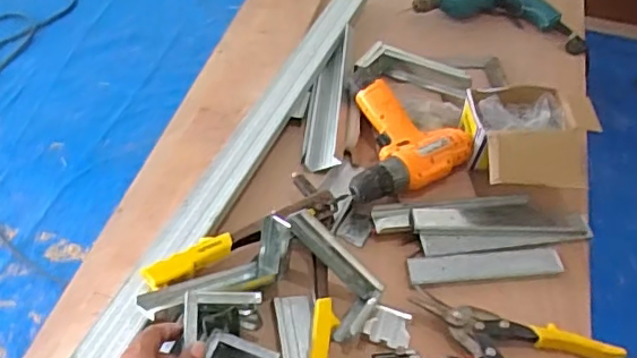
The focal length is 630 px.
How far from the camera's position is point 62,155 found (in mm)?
1806

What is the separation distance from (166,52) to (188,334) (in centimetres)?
156.6

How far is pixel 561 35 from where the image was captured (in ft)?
3.660

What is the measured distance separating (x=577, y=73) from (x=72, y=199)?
4.266 feet

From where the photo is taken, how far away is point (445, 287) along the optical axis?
76.7 centimetres

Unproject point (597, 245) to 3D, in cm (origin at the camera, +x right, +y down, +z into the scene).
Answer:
(77.7, 18.4, 176.1)

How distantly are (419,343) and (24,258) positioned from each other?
1.197 m

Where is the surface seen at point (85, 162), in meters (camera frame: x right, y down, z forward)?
(-0.674, -0.047, 1.811)

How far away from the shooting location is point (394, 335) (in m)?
0.720

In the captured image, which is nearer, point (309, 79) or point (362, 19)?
point (309, 79)

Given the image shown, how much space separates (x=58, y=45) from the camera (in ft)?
6.560

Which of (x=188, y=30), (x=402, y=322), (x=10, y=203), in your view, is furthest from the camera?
(x=188, y=30)

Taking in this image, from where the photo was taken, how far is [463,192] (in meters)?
0.868

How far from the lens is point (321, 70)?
38.78 inches

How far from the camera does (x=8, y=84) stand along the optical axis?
1895 millimetres

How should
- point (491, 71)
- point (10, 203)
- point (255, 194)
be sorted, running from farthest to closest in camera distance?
1. point (10, 203)
2. point (491, 71)
3. point (255, 194)

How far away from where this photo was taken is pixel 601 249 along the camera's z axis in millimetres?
1747

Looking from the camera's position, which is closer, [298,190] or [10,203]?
[298,190]

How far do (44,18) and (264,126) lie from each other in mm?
1570

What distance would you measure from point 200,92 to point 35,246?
0.900 metres

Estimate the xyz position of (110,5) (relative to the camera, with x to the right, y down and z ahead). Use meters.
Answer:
(-0.720, -0.600, 2.166)

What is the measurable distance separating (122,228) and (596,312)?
4.355 feet

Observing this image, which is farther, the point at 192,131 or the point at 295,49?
the point at 295,49
